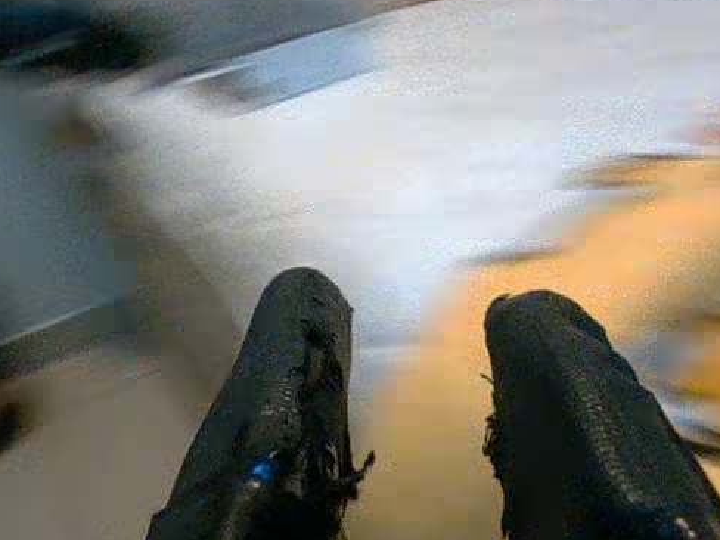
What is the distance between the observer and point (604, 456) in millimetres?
60

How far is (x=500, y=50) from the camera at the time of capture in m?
0.802

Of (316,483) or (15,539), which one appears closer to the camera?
(316,483)

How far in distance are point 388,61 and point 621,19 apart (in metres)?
0.352

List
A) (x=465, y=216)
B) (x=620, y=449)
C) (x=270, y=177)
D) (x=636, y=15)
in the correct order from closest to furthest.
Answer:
(x=620, y=449) → (x=465, y=216) → (x=270, y=177) → (x=636, y=15)

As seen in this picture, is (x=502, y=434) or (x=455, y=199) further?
(x=455, y=199)

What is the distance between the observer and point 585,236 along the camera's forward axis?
13.70 inches

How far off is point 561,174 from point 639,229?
6.17 inches

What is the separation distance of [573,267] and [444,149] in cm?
24.8

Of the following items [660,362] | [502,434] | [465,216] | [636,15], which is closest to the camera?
[502,434]

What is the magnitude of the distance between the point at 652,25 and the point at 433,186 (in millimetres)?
545

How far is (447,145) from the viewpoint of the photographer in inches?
22.03

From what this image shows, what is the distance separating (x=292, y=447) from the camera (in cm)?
6.2

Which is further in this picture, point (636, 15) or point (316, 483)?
point (636, 15)

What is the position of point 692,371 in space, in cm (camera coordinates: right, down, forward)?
(16.0, 4.8, 28.5)

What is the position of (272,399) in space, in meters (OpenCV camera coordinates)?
(-0.009, 0.014, 0.066)

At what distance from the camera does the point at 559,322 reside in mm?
81

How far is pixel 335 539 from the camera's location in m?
0.068

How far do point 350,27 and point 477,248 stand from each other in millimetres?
641

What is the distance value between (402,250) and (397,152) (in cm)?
14.6

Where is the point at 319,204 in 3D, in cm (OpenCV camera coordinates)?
(-3.6, -5.8, 53.3)

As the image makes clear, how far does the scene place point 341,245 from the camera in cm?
48.6

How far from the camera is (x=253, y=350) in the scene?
0.074 meters
